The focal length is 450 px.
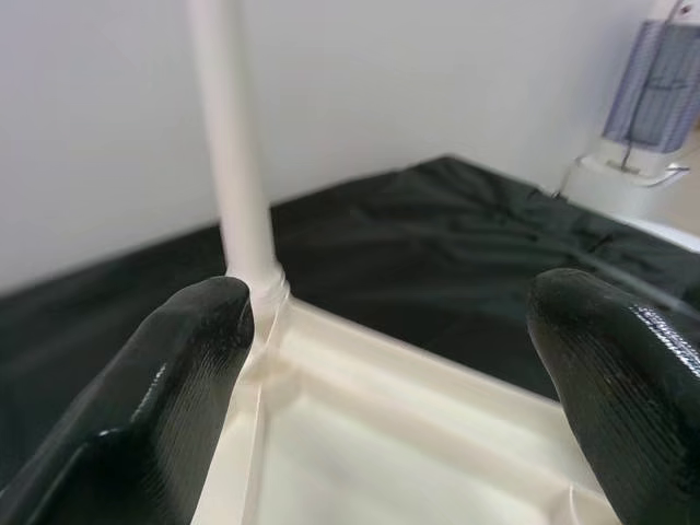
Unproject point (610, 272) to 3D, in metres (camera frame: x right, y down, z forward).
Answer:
(0.293, 0.012, 0.504)

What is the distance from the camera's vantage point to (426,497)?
262mm

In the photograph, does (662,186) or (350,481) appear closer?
(350,481)

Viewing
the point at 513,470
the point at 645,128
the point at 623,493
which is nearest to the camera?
the point at 623,493

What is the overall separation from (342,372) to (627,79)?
1.11m

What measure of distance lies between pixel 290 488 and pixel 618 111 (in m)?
1.18

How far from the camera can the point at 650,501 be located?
6.4 cm

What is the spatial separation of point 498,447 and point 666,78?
106.8cm

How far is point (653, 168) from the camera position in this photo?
1.05m

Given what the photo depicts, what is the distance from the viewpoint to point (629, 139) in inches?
42.41

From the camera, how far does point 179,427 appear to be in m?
0.06

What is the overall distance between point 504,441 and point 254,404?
0.531 feet

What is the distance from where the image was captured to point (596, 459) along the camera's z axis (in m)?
0.08

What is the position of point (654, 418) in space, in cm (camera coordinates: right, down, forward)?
(4.1, 2.1, 6.1)

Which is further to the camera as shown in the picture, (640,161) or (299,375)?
(640,161)

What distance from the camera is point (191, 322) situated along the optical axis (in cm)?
7.2

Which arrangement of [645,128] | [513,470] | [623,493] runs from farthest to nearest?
[645,128], [513,470], [623,493]

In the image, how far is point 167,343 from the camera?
6.7 cm

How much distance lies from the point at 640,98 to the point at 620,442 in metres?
1.23

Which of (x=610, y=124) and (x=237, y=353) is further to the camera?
(x=610, y=124)

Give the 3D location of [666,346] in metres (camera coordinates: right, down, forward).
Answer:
(0.045, 0.012, 0.064)

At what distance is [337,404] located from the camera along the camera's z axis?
306mm

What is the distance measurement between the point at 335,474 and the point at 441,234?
0.35m
